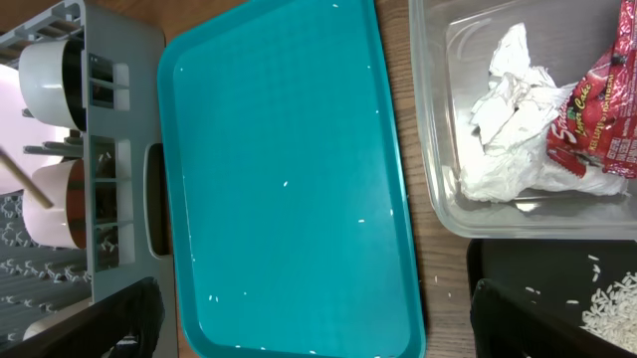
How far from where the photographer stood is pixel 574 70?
241 mm

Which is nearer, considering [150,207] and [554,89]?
[554,89]

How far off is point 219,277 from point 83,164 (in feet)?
0.72

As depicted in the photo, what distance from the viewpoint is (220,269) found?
40.0 cm

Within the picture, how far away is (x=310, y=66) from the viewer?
1.136ft

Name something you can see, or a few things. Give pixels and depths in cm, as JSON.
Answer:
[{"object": "crumpled napkin", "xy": [513, 118], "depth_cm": 21.8}, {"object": "black tray", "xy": [538, 264], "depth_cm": 25.3}, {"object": "crinkled red wrapper", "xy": [597, 113], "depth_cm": 20.8}, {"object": "smooth teal tray", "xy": [279, 149], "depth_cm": 36.3}]

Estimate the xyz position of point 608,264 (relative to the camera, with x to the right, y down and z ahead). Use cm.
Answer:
(21.5, 6.3, 23.5)

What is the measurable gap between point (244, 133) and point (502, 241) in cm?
28.7

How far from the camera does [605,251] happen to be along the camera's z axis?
236mm

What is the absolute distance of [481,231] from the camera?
0.26 meters

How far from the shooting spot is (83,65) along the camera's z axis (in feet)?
1.19

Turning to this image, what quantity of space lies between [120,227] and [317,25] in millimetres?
330

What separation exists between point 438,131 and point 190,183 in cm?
31.0

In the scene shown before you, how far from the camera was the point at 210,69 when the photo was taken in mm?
412

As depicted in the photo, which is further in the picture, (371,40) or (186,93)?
(186,93)

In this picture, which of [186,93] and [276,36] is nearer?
[276,36]

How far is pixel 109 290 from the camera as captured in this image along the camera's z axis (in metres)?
0.37

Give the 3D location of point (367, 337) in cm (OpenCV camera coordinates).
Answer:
(5.1, 15.6, 31.3)
